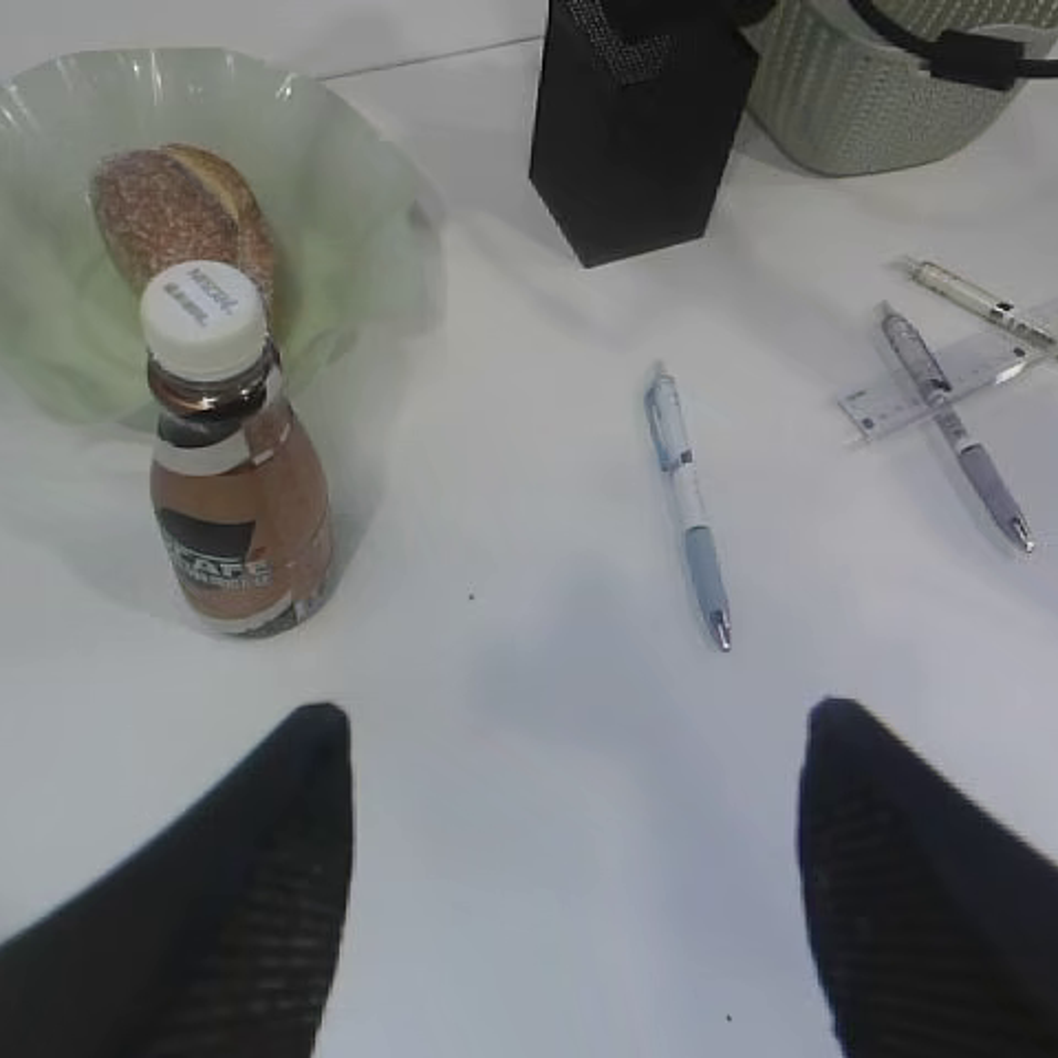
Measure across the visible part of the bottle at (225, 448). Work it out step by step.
Real size ≈ 4.8 cm
Edges: (152, 472), (301, 425)
Apparent size = √((301 - 152)² + (472 - 425)²) = 156 px
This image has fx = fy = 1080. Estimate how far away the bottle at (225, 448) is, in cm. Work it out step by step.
Depth = focal length · real size / apparent size = 1080 · 4.8 / 156 = 33.2 cm
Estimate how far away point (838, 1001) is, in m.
0.107
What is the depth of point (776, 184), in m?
0.603
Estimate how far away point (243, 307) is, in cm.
29.7
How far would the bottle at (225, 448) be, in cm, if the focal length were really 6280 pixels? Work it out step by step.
Depth = focal length · real size / apparent size = 6280 · 4.8 / 156 = 193.2 cm
